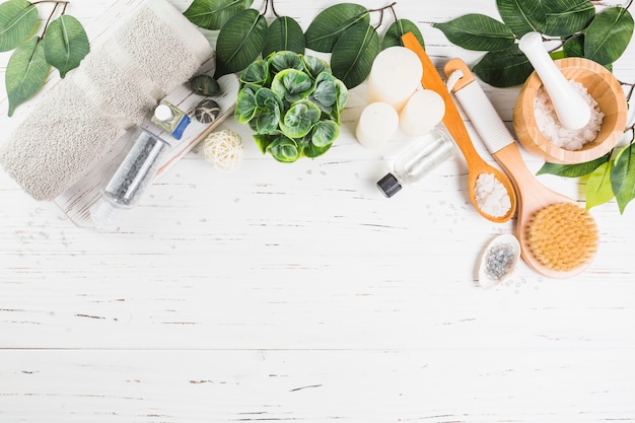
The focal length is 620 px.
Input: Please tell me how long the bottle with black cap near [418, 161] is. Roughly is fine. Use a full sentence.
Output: The estimated length of the bottle with black cap near [418, 161] is 10 cm.
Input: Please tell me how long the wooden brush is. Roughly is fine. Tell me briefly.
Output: The estimated length of the wooden brush is 27 cm.
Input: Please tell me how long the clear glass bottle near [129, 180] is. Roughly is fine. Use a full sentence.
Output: The estimated length of the clear glass bottle near [129, 180] is 11 cm.
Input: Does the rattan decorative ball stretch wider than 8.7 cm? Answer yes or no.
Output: No
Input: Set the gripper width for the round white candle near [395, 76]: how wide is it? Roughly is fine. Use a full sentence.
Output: Edge to edge, the round white candle near [395, 76] spans 6 cm.
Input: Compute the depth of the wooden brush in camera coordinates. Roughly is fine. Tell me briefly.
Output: The camera depth at the wooden brush is 69 cm.
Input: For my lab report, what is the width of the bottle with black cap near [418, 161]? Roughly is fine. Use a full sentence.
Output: The breadth of the bottle with black cap near [418, 161] is about 3 cm.
